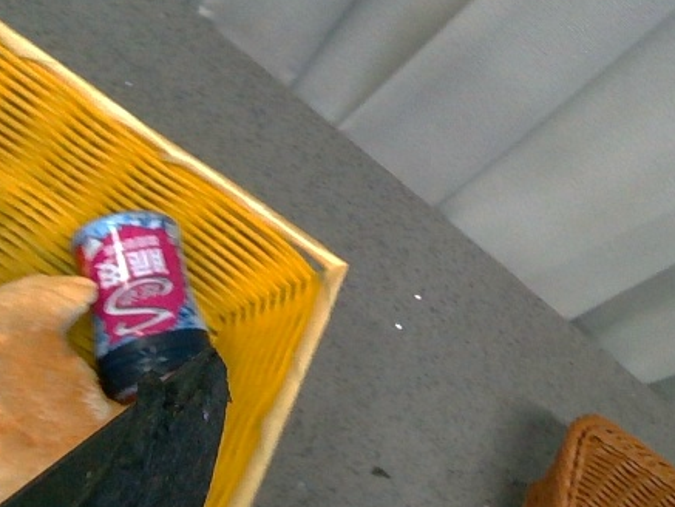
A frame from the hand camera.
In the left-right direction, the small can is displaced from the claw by 0.13 metres to the left.
